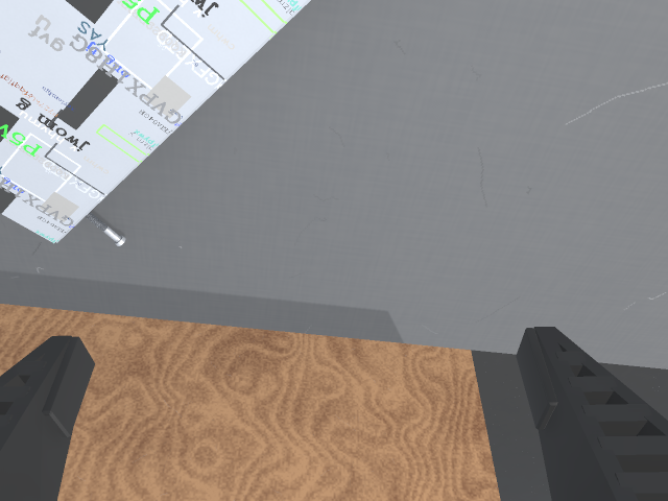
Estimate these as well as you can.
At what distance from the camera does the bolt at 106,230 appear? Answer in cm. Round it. 23 cm
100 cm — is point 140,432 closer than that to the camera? Yes
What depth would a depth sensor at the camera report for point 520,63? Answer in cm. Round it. 18 cm
